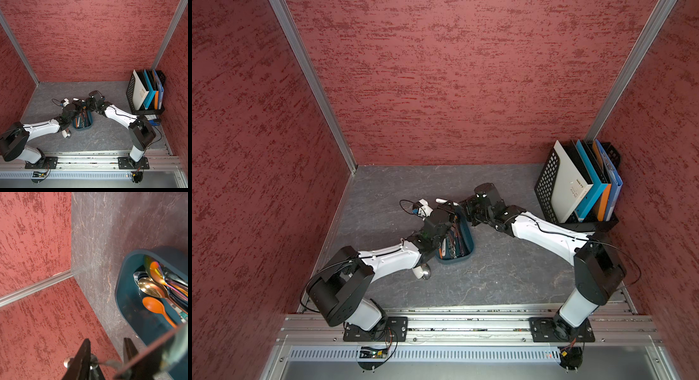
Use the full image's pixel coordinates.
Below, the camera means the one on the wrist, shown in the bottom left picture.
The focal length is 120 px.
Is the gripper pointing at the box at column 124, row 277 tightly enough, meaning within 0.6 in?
no

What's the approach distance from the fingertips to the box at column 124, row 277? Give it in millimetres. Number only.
138

